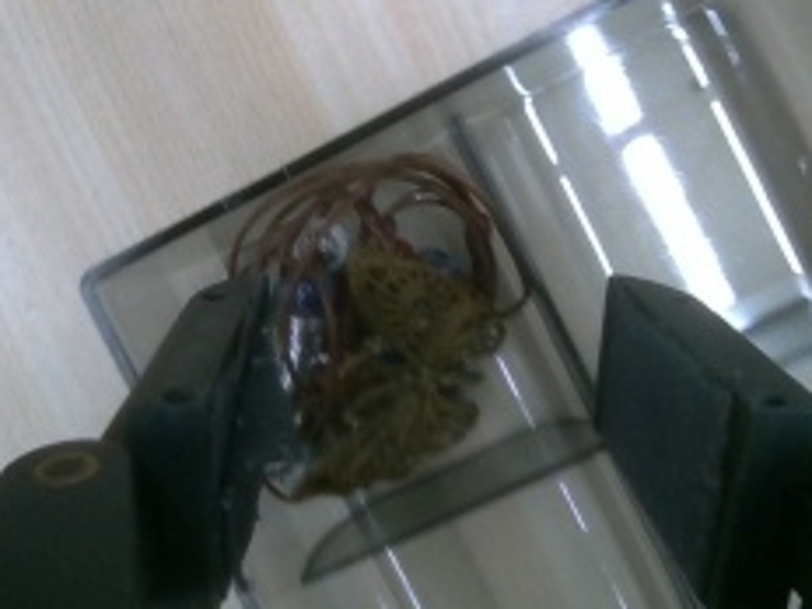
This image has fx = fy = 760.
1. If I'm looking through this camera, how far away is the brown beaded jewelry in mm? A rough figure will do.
Approximately 132 millimetres.
